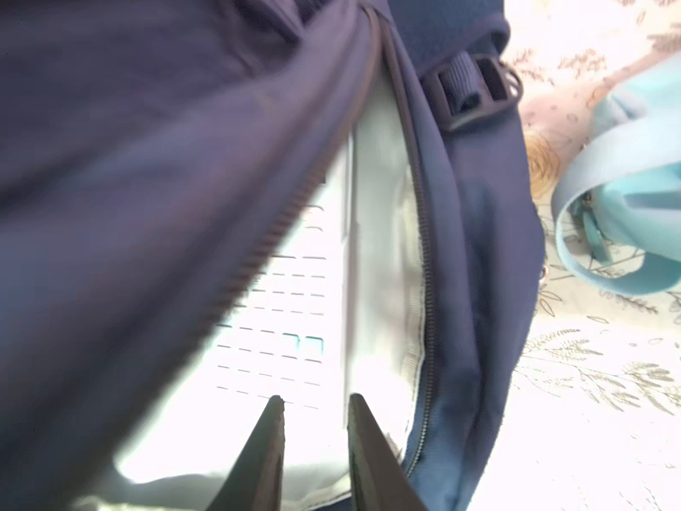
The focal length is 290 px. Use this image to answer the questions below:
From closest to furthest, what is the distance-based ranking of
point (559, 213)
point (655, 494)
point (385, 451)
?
point (385, 451)
point (559, 213)
point (655, 494)

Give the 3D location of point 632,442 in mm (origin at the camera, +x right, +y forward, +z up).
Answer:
(147, 161, -89)

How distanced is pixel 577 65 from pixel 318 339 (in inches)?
8.17

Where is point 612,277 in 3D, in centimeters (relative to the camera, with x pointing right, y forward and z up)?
(14.3, 16.6, -1.1)

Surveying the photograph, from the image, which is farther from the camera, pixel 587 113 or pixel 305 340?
pixel 587 113

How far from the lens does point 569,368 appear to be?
16.9cm

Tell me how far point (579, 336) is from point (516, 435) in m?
0.063

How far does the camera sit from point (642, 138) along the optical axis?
0.116 metres

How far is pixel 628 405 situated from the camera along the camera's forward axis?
162mm

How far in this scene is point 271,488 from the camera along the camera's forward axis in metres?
0.073

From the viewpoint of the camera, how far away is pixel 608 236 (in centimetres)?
15.8

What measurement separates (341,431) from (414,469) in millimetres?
33

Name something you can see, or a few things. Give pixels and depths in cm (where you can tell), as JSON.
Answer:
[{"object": "light blue pouch", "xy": [641, 177], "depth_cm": 12.1}, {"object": "light grey calculator", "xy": [288, 310]}]

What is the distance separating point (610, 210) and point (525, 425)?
116 mm

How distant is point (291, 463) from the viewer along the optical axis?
13.8 centimetres

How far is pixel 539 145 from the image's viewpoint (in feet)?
0.586

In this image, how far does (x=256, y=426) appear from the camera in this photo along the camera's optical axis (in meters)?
0.078

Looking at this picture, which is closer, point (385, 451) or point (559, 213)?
point (385, 451)
